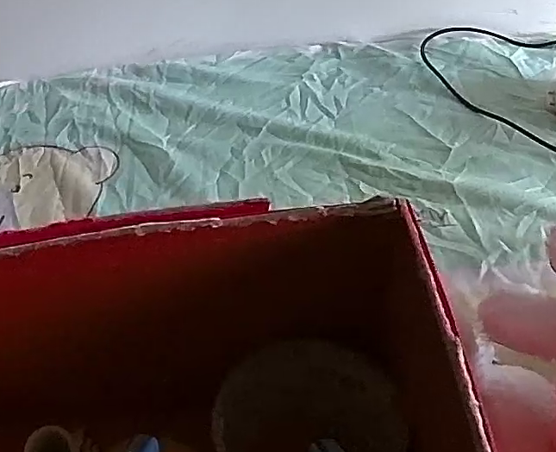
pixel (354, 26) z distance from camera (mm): 594
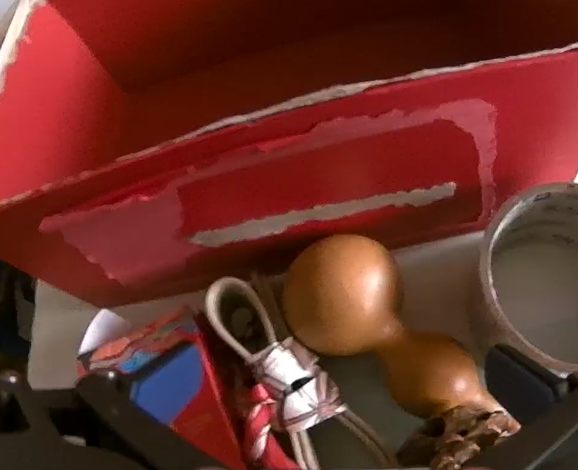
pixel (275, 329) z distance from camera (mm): 196
